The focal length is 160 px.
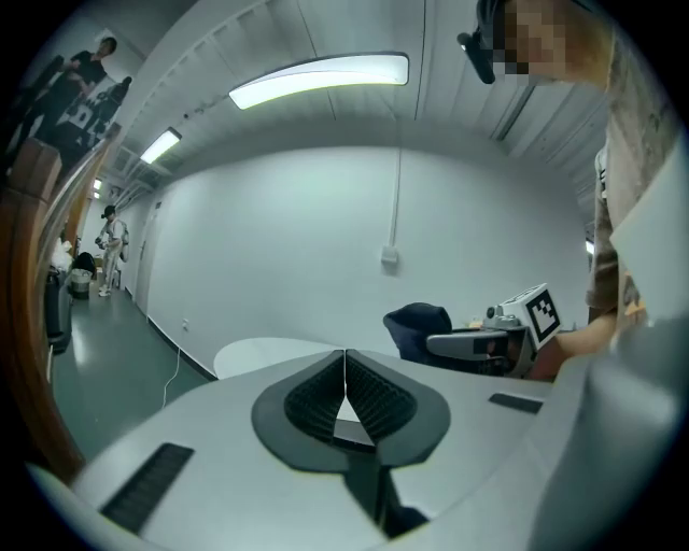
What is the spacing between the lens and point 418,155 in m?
1.00

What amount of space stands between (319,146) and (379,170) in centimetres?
59.0

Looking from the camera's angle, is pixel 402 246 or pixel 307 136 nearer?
pixel 402 246

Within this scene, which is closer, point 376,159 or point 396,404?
point 396,404

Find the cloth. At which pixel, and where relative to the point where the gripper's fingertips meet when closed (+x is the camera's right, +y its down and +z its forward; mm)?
(419,324), offset (91, 16, 90)

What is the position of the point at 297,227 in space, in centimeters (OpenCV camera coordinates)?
(-32.3, -30.7, 107.5)

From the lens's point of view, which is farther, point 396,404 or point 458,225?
point 458,225

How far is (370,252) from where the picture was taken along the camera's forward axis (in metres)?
0.96

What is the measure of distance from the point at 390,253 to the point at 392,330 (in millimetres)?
715

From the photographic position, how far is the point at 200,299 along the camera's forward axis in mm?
1177

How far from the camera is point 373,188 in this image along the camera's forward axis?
3.342 ft

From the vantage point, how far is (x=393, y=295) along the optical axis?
899 mm

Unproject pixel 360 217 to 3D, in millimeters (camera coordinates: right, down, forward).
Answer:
(97, -346, 1003)

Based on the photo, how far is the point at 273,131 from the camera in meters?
1.34

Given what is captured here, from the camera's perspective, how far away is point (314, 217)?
1061 millimetres

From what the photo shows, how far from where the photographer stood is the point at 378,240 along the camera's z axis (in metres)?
0.96

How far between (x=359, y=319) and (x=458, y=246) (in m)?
0.74

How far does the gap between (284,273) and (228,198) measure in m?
1.03
